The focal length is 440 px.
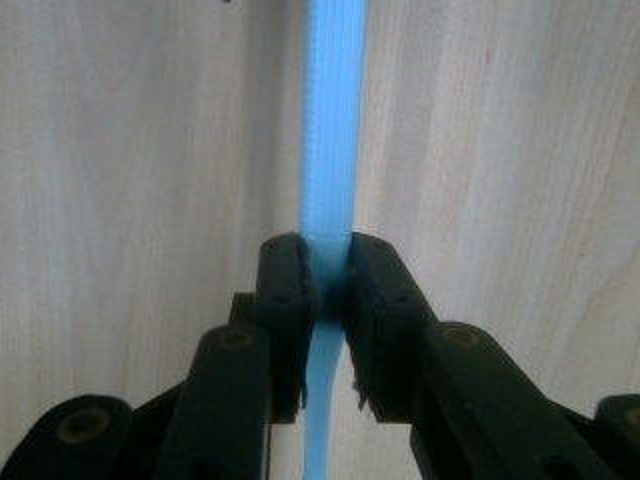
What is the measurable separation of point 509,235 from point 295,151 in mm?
85

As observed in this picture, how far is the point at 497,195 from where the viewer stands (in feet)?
0.532

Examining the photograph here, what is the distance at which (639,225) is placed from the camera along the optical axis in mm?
169

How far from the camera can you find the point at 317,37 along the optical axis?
79 millimetres

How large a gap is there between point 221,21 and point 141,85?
1.36 inches

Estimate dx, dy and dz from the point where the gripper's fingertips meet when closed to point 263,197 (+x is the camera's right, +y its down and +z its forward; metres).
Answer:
(-0.020, -0.022, 0.044)

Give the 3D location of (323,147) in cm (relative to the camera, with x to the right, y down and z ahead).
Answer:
(0.0, -1.8, 8.6)

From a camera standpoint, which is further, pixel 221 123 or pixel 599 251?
pixel 599 251

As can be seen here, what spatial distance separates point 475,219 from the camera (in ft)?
0.538

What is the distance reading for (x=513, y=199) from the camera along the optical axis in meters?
0.163

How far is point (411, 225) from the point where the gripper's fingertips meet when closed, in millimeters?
62

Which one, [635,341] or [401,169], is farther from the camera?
[635,341]

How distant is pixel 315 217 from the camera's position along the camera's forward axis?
0.091 m

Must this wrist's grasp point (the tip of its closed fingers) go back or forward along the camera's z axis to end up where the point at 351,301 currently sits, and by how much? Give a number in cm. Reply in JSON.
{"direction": "back", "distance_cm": 2.0}

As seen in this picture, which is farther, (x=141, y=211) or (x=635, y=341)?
(x=635, y=341)

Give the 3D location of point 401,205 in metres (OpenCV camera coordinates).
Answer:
(0.029, -0.013, 0.161)

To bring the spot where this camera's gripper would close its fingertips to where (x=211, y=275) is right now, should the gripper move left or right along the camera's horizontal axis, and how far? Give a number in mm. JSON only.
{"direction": "left", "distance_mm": 41}

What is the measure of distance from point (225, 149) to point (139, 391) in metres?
0.105

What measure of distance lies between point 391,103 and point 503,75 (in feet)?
0.126

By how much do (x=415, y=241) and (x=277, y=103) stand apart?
2.78 inches

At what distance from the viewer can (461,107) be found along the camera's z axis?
153 millimetres

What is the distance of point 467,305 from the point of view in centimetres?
17.3

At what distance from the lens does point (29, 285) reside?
159mm

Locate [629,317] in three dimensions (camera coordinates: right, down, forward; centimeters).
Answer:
(12.0, 3.0, 17.9)
